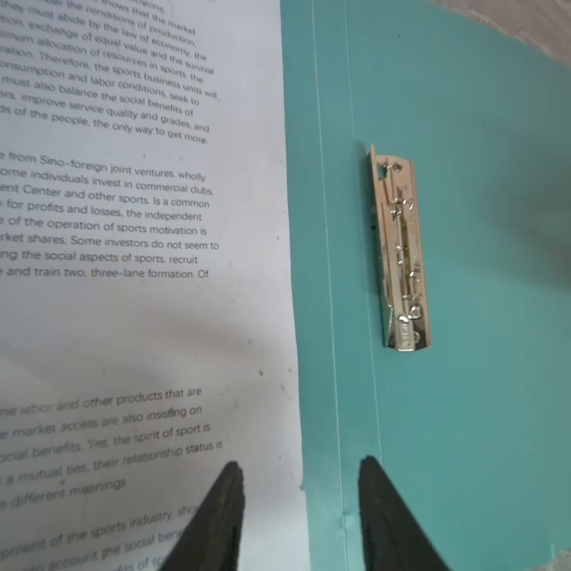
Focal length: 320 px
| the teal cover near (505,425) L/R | right |
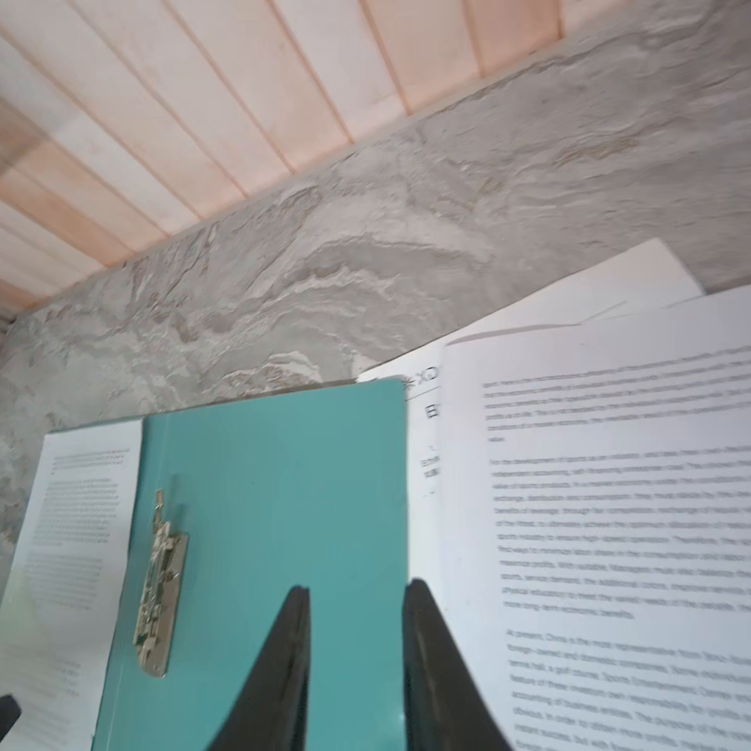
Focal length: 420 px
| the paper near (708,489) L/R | right |
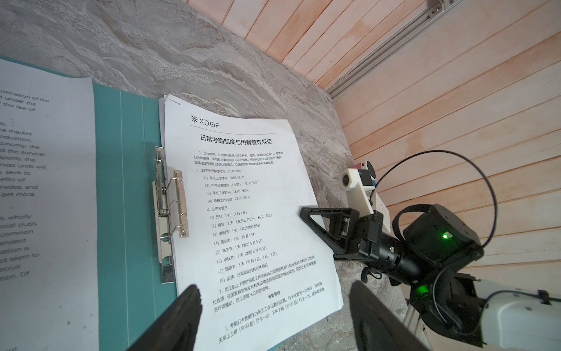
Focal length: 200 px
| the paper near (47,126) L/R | left |
